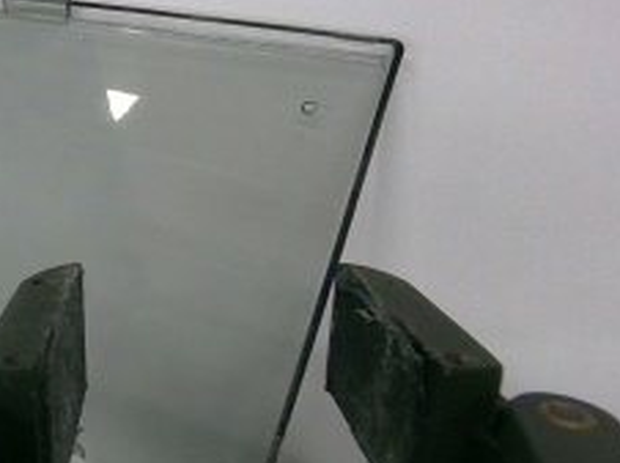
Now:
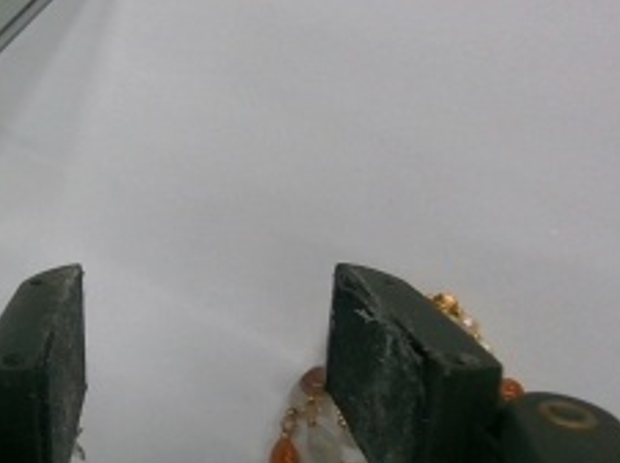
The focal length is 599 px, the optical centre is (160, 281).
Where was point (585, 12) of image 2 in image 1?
out of view
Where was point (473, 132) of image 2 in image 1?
out of view
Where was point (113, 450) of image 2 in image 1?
out of view
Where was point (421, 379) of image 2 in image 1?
on the gripper
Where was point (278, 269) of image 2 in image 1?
out of view
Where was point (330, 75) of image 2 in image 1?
out of view
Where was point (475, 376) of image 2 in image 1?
on the gripper
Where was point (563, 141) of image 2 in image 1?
out of view
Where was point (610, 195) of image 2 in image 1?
out of view
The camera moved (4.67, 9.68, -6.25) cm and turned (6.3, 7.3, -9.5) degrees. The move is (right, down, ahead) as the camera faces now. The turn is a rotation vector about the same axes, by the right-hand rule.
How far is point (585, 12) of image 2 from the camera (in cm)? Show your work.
Match in image 1: out of view, so can't triangulate
Depth ≈ 16.1 cm
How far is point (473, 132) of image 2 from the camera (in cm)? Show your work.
Match in image 1: out of view, so can't triangulate
Depth ≈ 15.8 cm
